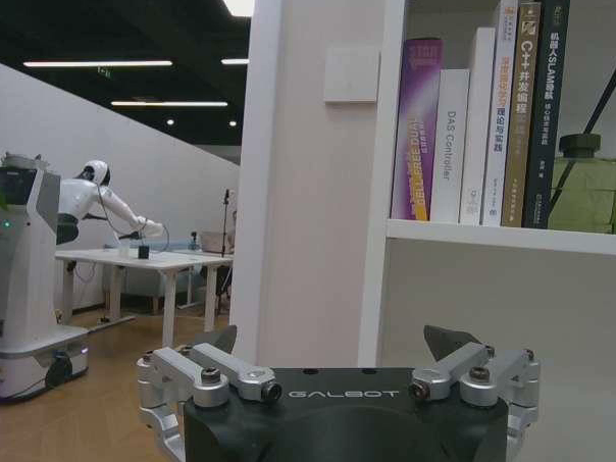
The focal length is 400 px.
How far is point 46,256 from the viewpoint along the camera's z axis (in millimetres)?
2183

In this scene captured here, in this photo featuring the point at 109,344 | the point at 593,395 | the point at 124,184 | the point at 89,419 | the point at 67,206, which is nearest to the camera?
the point at 593,395

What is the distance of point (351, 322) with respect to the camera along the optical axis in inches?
25.04

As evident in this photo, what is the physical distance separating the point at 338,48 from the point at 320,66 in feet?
0.13

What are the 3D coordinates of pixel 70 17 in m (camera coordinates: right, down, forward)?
(-3.243, -2.914, 5.504)

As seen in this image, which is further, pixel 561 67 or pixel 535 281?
pixel 535 281

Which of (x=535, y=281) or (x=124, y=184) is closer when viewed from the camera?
(x=535, y=281)

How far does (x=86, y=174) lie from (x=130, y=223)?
0.44 m

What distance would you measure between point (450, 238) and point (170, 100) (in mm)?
6686

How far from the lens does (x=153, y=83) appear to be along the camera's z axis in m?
6.34

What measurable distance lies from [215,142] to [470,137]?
6.12 m

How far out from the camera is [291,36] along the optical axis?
664mm

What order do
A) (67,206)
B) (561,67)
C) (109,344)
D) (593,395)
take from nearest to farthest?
(561,67) → (593,395) → (67,206) → (109,344)

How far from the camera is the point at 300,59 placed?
66.0 cm

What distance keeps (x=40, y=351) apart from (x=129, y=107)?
5.24 meters

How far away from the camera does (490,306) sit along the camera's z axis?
582 millimetres

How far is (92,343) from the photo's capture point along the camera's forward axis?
10.162 ft

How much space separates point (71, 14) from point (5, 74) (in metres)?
2.92

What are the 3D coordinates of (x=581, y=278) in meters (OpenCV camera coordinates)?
(0.385, 0.067, 0.556)

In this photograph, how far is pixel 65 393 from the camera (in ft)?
7.32

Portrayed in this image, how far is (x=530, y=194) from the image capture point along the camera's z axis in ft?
1.33

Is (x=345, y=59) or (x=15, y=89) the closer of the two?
(x=345, y=59)

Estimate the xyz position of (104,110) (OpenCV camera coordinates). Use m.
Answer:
(-2.044, -1.207, 4.018)
